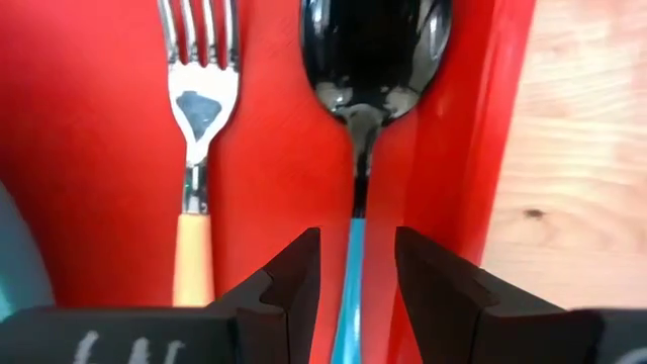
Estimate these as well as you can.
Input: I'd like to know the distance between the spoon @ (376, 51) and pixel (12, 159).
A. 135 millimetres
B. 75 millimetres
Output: A. 135 millimetres
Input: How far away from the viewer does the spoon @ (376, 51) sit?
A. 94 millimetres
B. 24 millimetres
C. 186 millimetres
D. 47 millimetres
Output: A. 94 millimetres
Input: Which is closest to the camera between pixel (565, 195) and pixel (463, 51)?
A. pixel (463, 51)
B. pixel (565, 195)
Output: A. pixel (463, 51)
